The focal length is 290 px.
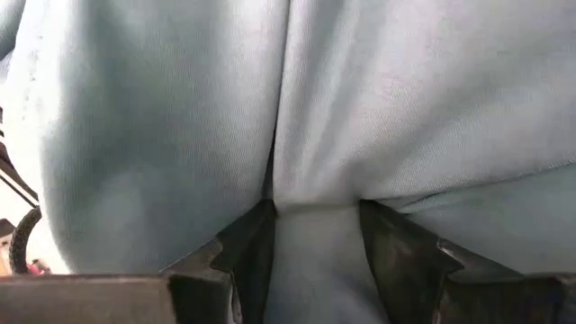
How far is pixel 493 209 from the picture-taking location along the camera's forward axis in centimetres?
9.2

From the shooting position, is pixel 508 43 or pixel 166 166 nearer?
pixel 508 43

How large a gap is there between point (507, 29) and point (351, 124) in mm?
48

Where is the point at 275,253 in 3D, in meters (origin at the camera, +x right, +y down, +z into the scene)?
(-0.006, 0.033, 0.110)

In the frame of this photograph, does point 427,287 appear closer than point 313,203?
Yes

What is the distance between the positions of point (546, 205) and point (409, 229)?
0.045 metres

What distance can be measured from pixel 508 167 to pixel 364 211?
0.147 feet

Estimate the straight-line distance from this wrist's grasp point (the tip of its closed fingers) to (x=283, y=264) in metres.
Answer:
0.022

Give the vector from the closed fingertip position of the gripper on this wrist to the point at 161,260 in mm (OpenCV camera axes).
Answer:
(-59, 17, 0)

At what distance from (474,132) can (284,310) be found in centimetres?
9.0

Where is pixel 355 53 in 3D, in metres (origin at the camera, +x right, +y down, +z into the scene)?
(0.020, -0.035, 0.092)

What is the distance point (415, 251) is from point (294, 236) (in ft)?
0.163

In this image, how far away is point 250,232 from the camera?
0.078 meters

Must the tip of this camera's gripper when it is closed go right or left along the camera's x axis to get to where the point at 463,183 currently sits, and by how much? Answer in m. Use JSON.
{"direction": "right", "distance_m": 0.045}

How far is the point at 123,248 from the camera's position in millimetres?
107

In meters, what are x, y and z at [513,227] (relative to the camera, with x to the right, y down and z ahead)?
(0.070, 0.020, 0.090)

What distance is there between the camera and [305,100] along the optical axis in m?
0.097

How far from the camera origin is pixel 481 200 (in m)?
0.093

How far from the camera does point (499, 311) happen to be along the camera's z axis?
0.044m

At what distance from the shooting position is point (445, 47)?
0.083m

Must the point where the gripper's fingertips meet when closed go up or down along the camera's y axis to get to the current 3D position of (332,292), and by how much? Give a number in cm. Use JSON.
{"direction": "down", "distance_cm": 2.8}

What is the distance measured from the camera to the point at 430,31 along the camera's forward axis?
0.273 feet

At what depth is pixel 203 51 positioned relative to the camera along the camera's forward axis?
9.9 centimetres
